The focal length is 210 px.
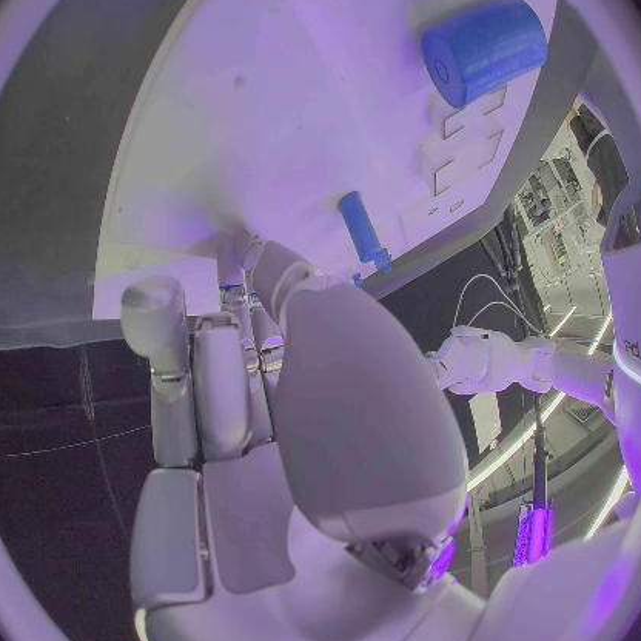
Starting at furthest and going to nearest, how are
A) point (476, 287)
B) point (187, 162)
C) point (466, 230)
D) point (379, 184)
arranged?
point (476, 287) → point (466, 230) → point (379, 184) → point (187, 162)

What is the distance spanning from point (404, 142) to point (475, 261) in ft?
2.59

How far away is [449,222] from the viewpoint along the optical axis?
11.74 inches

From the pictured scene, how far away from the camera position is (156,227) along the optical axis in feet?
0.29

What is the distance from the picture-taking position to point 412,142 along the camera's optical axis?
0.384 ft

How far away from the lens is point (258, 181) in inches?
4.04

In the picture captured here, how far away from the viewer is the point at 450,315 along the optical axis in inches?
29.14

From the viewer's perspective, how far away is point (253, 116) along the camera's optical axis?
0.07 m

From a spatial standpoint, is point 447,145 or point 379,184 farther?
point 379,184

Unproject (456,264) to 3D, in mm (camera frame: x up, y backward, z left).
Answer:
(172, -706, -535)

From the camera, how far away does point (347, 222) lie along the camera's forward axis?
0.13 metres

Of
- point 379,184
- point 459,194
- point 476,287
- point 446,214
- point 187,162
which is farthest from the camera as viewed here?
point 476,287

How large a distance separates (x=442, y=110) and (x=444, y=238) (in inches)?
14.21

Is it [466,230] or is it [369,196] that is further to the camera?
[466,230]

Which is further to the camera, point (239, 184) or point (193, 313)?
point (193, 313)

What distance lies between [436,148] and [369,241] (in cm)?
7.9

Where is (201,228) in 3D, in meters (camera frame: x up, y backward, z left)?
(0.045, -0.110, 0.073)

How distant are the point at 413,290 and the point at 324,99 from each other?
31.41 inches

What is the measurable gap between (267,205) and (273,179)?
0.02 m

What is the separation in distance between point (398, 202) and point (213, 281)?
0.19 metres

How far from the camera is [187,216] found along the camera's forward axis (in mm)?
96

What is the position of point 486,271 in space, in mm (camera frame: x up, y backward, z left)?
(147, -663, -652)

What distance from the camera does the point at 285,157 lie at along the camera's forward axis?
3.84 inches
